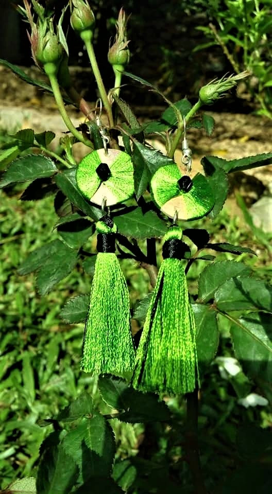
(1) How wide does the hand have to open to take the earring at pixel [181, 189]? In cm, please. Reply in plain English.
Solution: I'd put it at 2.5 centimetres.
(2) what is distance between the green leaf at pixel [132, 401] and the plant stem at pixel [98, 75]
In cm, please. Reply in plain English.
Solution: ~16.1 centimetres
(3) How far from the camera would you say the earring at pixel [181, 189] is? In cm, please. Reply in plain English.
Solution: Estimated at 34.0 centimetres.
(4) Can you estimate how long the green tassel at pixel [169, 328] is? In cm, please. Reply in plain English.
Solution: It measures roughly 7.2 centimetres.
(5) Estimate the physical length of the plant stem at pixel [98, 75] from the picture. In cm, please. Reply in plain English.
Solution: 4.5 centimetres, roughly.
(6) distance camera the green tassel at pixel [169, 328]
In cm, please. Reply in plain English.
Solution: Somewhere near 33.9 centimetres.
